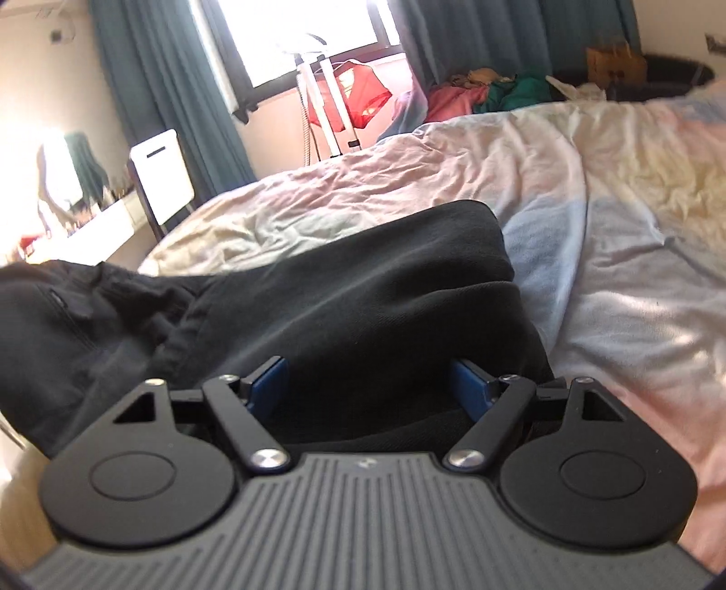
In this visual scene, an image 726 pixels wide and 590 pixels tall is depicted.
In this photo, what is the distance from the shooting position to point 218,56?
1518mm

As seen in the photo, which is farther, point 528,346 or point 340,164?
point 340,164

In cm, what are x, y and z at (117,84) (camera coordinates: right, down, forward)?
(-160.2, -125.5, 141.5)

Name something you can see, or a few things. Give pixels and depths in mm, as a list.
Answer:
- red garment (349,95): 1270 mm
- white chair (159,167): 1214 mm
- pale bedsheet (612,236): 262 mm

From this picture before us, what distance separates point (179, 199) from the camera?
1.384 meters

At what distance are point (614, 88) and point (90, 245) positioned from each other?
6.847 feet

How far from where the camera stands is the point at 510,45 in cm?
126.5

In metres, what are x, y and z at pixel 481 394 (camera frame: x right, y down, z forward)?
(0.036, 0.036, 0.101)

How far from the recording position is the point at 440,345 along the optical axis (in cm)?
14.4

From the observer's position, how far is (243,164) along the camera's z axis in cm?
172.9

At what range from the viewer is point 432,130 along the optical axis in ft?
2.026

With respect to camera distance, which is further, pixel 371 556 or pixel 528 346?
pixel 528 346

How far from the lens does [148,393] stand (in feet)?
0.242

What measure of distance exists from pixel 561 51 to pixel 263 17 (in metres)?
1.631

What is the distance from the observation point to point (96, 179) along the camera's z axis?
137.1 centimetres

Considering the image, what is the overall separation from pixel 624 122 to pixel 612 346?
594mm

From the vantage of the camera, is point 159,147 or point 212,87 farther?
point 212,87

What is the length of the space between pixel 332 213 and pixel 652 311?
43.9 cm
